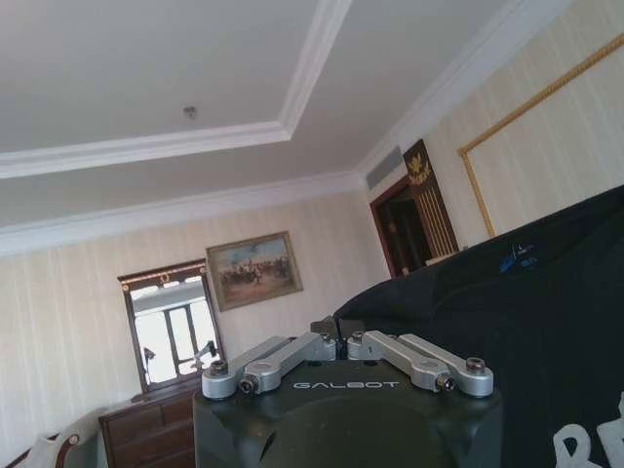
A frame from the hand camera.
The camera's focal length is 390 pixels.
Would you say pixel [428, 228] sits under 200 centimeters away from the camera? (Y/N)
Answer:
N
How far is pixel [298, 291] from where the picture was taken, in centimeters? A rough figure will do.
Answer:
Roughly 360 centimeters from the viewpoint.
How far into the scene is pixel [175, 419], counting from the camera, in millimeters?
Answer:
Looks like 2689 millimeters.
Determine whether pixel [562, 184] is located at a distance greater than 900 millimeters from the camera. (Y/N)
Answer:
Y
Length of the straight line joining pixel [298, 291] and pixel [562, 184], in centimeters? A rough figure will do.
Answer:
Approximately 230 centimeters.
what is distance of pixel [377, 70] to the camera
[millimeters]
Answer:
Roughly 2303 millimeters.
